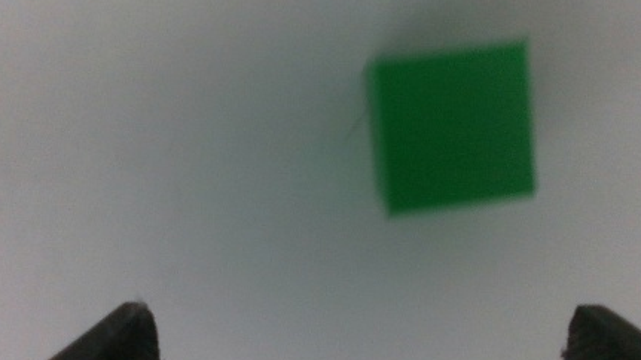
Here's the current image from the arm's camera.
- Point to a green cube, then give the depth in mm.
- x=452, y=125, 212 millimeters
